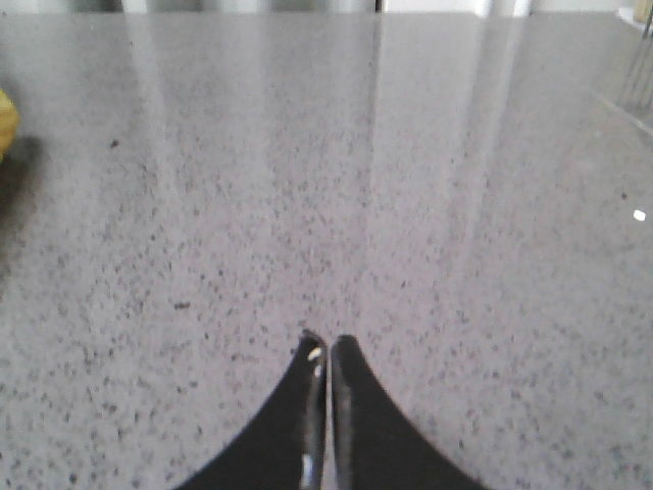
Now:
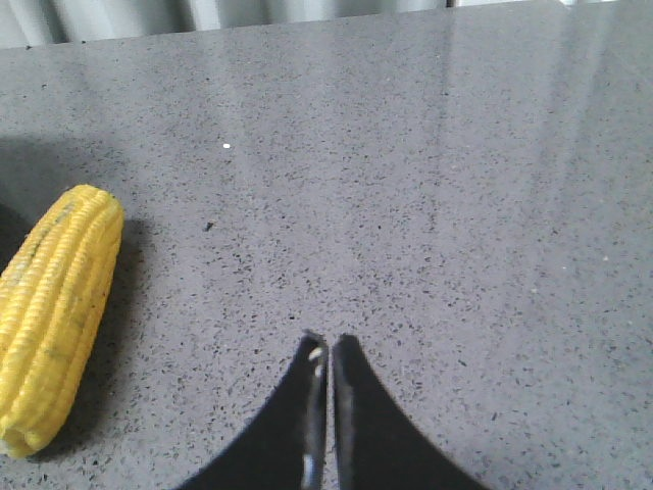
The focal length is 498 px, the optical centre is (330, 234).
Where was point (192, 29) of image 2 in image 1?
[120, 10]
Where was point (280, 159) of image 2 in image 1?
[199, 100]
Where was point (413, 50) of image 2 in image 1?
[341, 37]
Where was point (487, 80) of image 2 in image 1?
[408, 59]
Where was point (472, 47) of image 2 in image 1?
[396, 38]
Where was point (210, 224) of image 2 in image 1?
[116, 142]
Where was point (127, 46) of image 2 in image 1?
[50, 18]
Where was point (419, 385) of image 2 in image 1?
[327, 262]
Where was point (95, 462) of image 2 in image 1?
out of view
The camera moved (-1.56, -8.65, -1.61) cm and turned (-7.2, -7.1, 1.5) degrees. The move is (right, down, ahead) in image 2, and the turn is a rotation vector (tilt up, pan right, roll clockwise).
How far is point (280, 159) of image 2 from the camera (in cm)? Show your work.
In image 1: (199, 100)
Lens distortion: small
Corrected for the turn = (199, 100) rotated by (7.2, 7.1, -1.5) degrees = (255, 37)
Shift in y = 37 - 159 = -122 px
Pixels from centre = 37 - 234 = -197 px
Depth = (focal length * move down - pixels from centre * move ahead) / shift = (498 * (-8.65) - (-197) * (-1.61)) / (-122) = (-4307.7 - 317.17) / (-122) = -4624.87 / (-122) = 37.9 cm
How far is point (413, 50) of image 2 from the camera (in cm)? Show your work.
In image 1: (341, 37)
Lens distortion: small
Corrected for the turn = (341, 37) rotated by (7.2, 7.1, -1.5) degrees = (399, -43)
Shift in y = -43 - 50 = -93 px
Pixels from centre = -43 - 234 = -277 px
Depth = (focal length * move down - pixels from centre * move ahead) / shift = (498 * (-8.65) - (-277) * (-1.61)) / (-93) = (-4307.7 - 445.97) / (-93) = -4753.67 / (-93) = 51.1 cm
